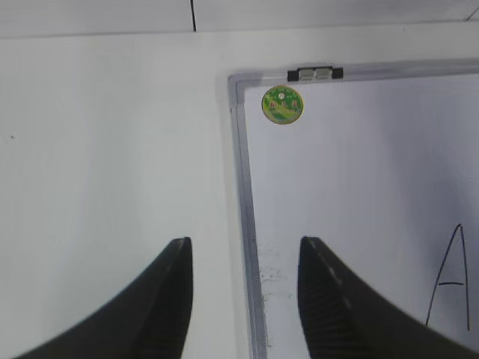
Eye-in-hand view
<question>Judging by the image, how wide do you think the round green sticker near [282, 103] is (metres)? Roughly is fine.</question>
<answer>Approximately 0.05 m</answer>
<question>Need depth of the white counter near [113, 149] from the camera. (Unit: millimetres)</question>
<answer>Approximately 459 mm</answer>
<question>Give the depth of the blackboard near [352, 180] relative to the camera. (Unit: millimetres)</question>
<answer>Approximately 456 mm</answer>
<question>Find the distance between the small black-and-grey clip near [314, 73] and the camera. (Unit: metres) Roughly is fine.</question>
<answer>Approximately 0.49 m</answer>
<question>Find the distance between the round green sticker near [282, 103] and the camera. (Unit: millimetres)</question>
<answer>Approximately 477 mm</answer>
